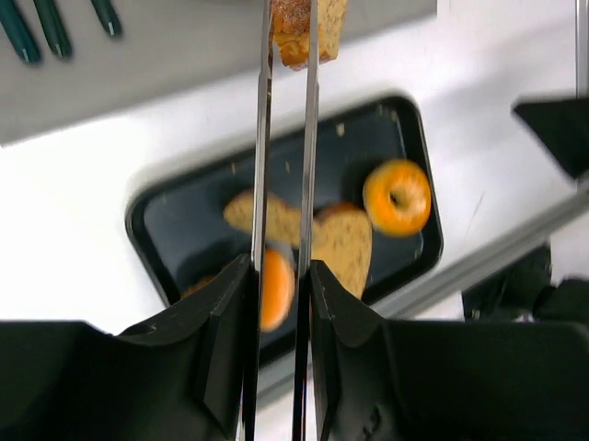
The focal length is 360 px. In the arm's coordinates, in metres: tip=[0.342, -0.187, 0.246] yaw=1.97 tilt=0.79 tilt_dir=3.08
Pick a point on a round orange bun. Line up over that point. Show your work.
Round orange bun: pixel (396, 192)
Where the gripper would land: (193, 198)
Gap right in the picture ≈ 0.226 m
Gap up in the picture ≈ 0.000 m
Picture right, in the arm's axes = (cos(yaw), sin(yaw)) = (cos(1.97), sin(1.97)) = (-0.389, 0.921)
Picture up, in the arm's axes = (-sin(yaw), cos(yaw)) = (-0.921, -0.389)
Move = gap right * picture right + gap up * picture up = 0.226 * (-0.389, 0.921) + 0.000 * (-0.921, -0.389) = (-0.088, 0.208) m
Target = tip + move = (0.342, -0.187) + (-0.088, 0.208) = (0.254, 0.021) m
Length of the move = sqrt((-0.088)^2 + 0.208^2) = 0.226 m
Lined up before the move (within 0.02 m)? 0.226 >= 0.02, so no
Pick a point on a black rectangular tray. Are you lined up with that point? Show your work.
Black rectangular tray: pixel (180, 236)
Where the gripper would land: (193, 198)
Gap right in the picture ≈ -0.014 m
Gap up in the picture ≈ -0.038 m
Picture right, in the arm's axes = (cos(yaw), sin(yaw)) = (cos(1.97), sin(1.97)) = (-0.389, 0.921)
Picture up, in the arm's axes = (-sin(yaw), cos(yaw)) = (-0.921, -0.389)
Move = gap right * picture right + gap up * picture up = -0.014 * (-0.389, 0.921) + (-0.038) * (-0.921, -0.389) = (0.040, 0.002) m
Target = tip + move = (0.342, -0.187) + (0.040, 0.002) = (0.382, -0.185) m
Length of the move = sqrt(0.040^2 + 0.002^2) = 0.040 m
Lined up (within 0.02 m)? 0.040 >= 0.02, so no
